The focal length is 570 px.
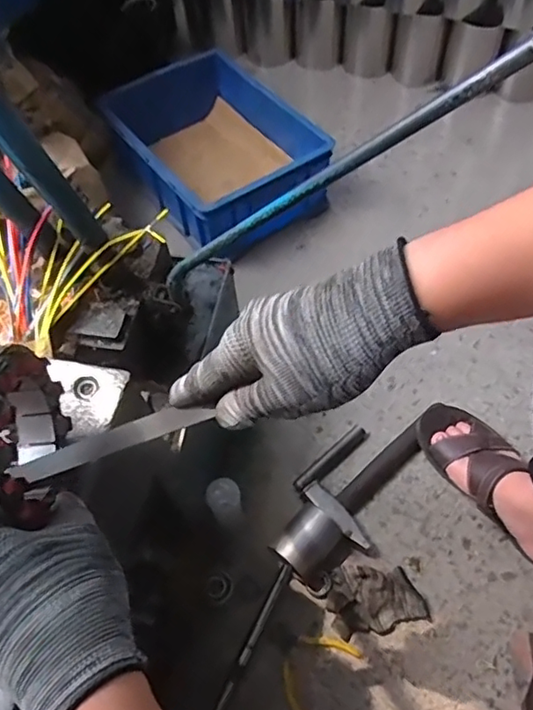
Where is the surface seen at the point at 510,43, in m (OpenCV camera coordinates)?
(0.537, -0.678, 1.274)

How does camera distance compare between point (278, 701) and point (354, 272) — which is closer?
point (354, 272)

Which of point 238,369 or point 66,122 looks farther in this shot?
point 66,122

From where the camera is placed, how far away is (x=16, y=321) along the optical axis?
570 mm

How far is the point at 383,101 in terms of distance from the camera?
1.361 meters

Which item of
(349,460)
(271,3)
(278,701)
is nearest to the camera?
(278,701)

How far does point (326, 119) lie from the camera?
139.8 centimetres

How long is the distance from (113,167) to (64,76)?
0.185 metres

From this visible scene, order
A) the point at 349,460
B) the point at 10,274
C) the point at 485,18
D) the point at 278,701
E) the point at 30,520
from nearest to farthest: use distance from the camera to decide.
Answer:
the point at 30,520
the point at 10,274
the point at 278,701
the point at 349,460
the point at 485,18

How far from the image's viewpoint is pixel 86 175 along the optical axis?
103.6 centimetres

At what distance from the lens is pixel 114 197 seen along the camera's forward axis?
1.322m

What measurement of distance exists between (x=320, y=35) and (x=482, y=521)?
115.3 centimetres

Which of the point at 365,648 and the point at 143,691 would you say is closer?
the point at 143,691

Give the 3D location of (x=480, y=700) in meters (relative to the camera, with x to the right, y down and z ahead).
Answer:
(0.272, 0.440, 0.674)

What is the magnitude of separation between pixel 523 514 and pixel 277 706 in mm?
399

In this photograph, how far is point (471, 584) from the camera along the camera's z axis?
75.6 cm

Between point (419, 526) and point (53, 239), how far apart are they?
608 millimetres

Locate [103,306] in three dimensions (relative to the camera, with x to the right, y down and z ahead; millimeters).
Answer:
(-167, -48, 603)

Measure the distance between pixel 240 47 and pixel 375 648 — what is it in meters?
1.367

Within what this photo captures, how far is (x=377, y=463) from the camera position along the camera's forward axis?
86.7 centimetres

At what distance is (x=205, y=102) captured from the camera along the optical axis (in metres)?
1.327

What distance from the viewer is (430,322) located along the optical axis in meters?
0.300

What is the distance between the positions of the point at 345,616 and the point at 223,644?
0.537 ft
